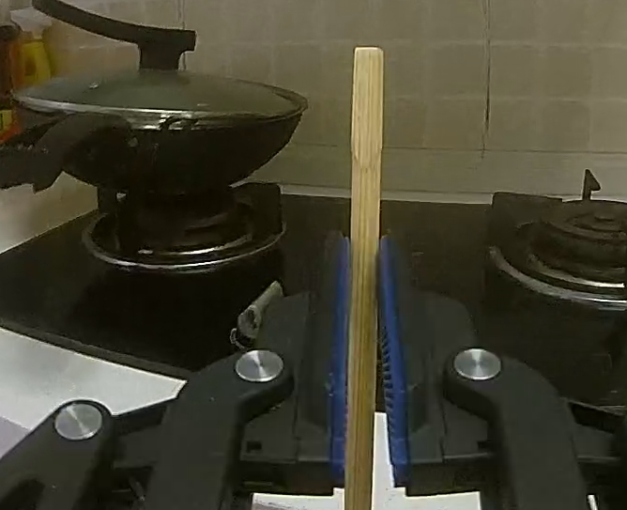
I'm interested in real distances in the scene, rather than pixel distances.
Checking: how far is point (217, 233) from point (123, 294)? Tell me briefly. Approximately 4.9 inches.
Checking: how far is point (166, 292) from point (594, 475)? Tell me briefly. Approximately 17.3 inches.
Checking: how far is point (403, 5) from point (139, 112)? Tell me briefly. Approximately 17.9 inches.
